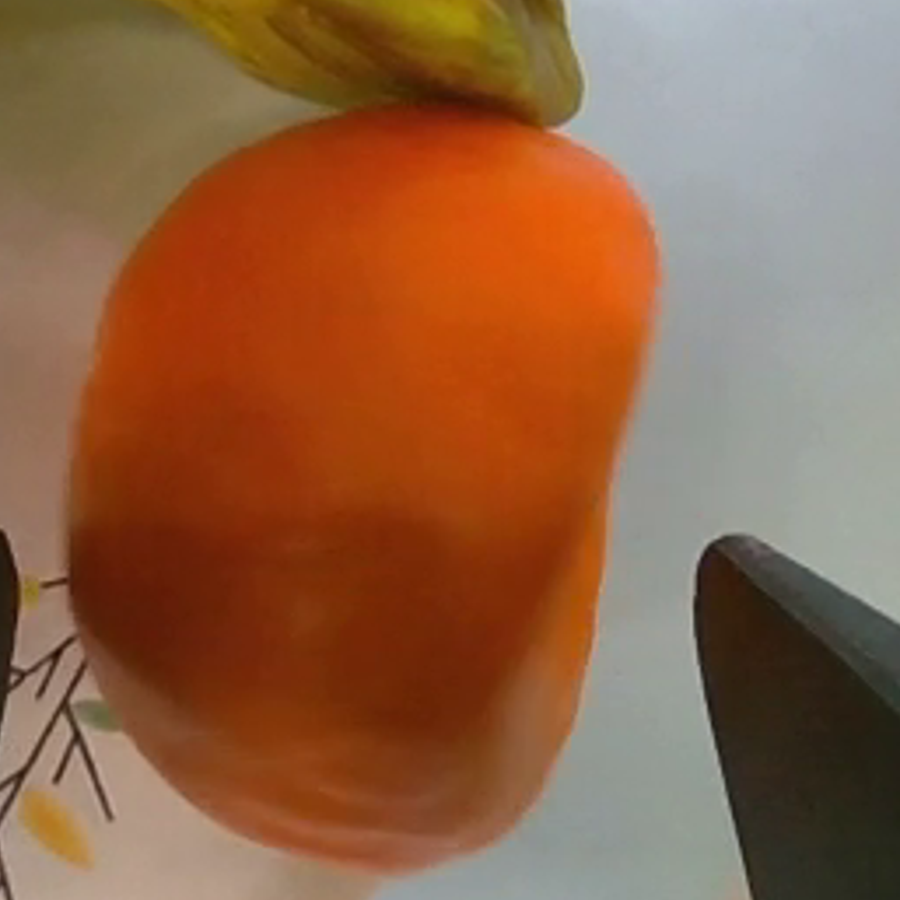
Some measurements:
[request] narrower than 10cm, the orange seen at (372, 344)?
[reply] yep
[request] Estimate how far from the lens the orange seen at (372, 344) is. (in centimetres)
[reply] roughly 12.9cm
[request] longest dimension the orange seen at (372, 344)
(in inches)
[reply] roughly 3.0in
